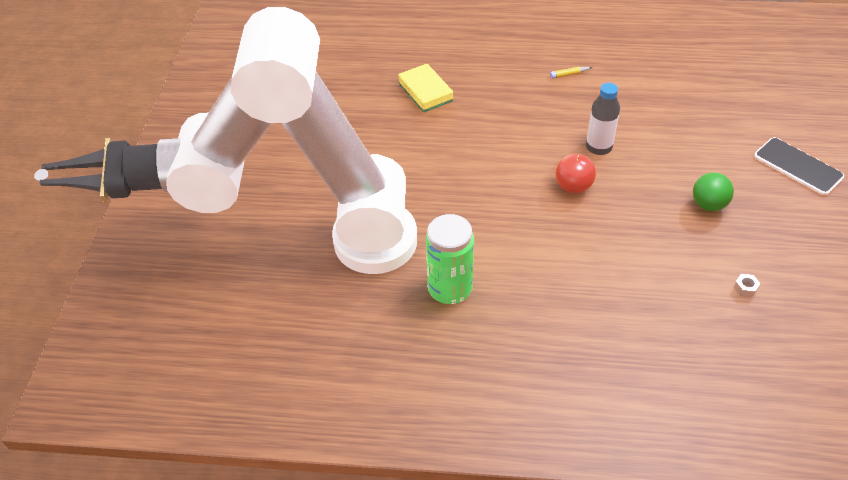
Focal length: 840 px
The range from the camera to the sponge at 425,88 is 1.66 meters.
In this image, the depth of the spot at 453,244 is roughly 1.24 meters.
The camera's distance to the spot at 598,146 comes out to 1.54 meters.
The picture puts the spot at 250,175 at a depth of 1.55 meters.
Seen from the camera, the ball at 713,191 lies at a depth of 1.41 meters.
